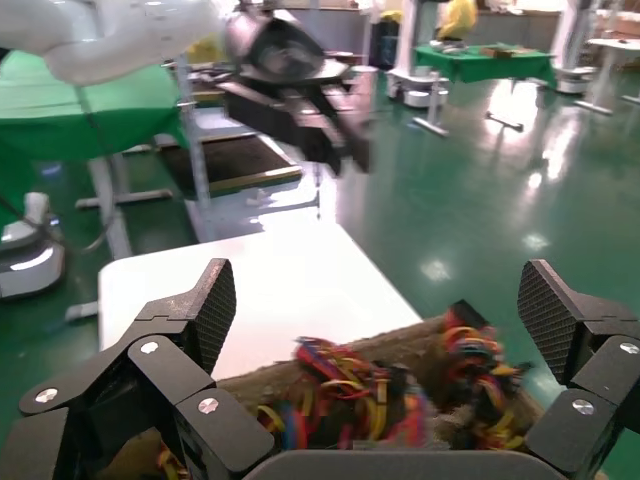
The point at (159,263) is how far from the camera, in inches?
It's about 39.6 inches away.
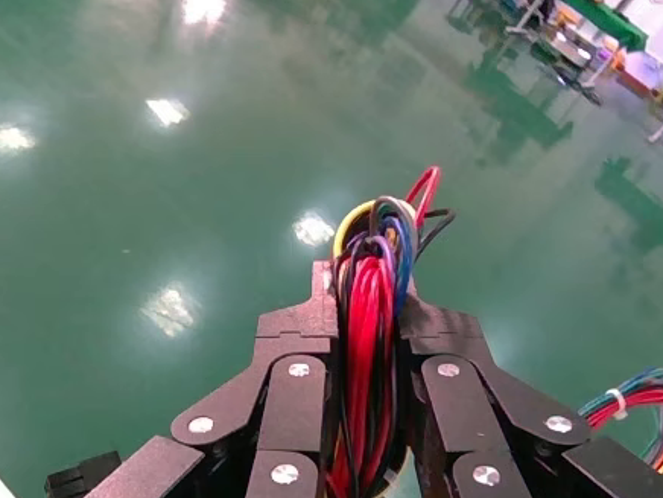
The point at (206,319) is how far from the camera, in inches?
It's about 65.8 inches away.
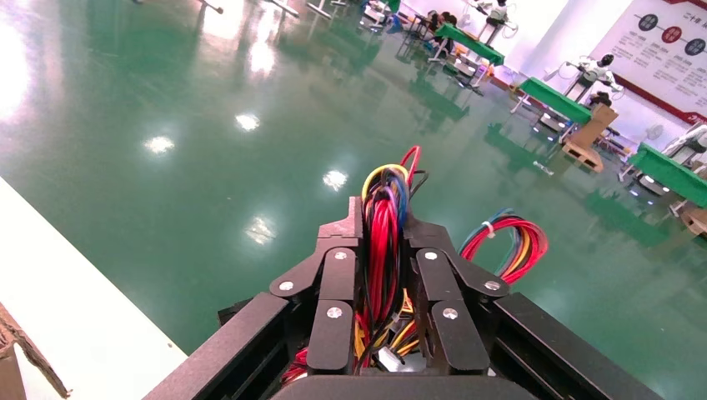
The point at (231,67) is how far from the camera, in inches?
It's about 101.3 inches away.
